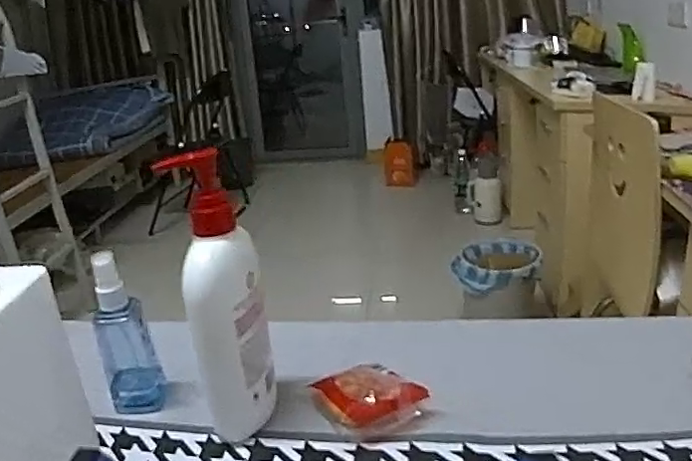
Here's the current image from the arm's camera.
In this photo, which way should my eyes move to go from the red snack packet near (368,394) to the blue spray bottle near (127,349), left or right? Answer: Left.
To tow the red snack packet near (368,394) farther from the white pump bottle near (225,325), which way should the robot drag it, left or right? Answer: Right.
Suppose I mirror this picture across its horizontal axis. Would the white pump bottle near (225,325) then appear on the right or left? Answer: Left.
